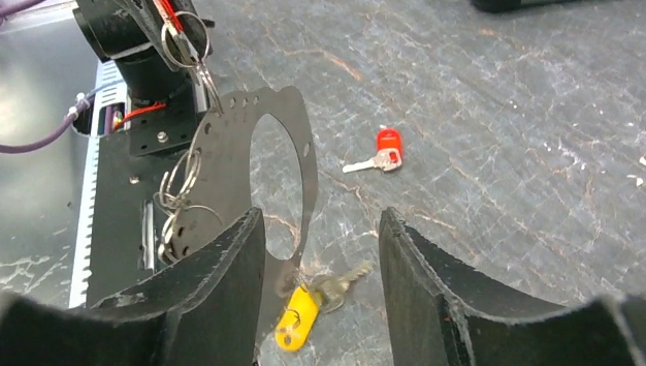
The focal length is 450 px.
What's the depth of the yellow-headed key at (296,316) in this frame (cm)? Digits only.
31.1
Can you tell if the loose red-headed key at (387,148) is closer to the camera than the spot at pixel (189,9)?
no
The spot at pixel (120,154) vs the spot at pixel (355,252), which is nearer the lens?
spot at pixel (355,252)
